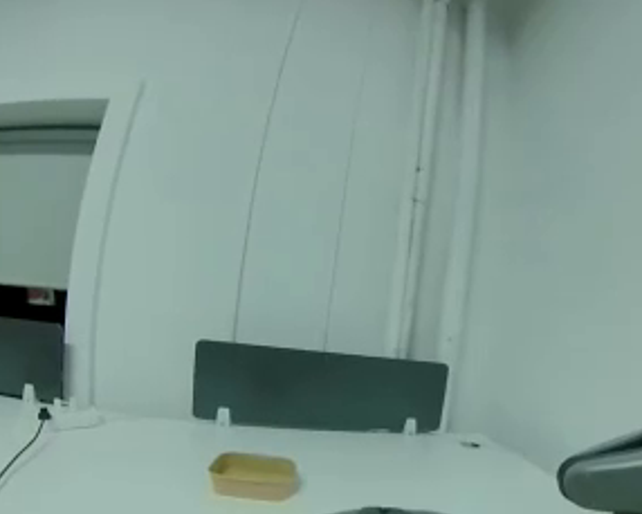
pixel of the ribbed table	no ribbed table in view
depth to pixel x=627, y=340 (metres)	0.636
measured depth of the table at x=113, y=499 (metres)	0.470
